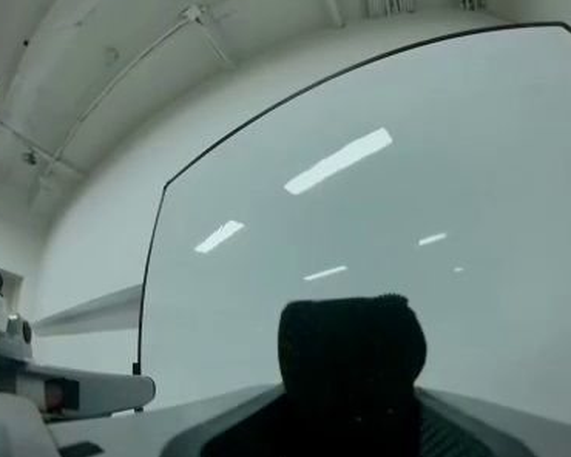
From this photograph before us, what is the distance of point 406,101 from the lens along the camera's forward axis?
0.333m

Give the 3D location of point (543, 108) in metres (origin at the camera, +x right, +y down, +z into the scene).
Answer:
(0.335, -0.193, 0.186)

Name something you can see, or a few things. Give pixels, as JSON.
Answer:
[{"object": "black-faced eraser", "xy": [349, 408]}]

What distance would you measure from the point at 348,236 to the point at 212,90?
176.1 centimetres

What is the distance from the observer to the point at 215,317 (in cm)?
39.1

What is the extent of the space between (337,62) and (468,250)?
4.200 feet

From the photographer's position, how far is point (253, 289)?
0.358 meters

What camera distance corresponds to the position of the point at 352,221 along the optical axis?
296mm

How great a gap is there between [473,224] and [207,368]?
450 millimetres

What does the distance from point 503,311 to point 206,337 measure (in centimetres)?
44.1

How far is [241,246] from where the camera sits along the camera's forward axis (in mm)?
417

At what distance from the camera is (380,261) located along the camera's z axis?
250mm

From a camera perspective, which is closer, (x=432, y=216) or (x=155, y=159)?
(x=432, y=216)

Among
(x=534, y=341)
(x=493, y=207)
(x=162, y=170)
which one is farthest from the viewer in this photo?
(x=162, y=170)

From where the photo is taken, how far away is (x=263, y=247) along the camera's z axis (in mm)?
381

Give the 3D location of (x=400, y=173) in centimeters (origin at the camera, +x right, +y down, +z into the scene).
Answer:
(14.7, -7.7, 28.2)

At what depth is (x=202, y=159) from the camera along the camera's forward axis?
0.690 meters

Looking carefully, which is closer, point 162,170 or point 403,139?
point 403,139
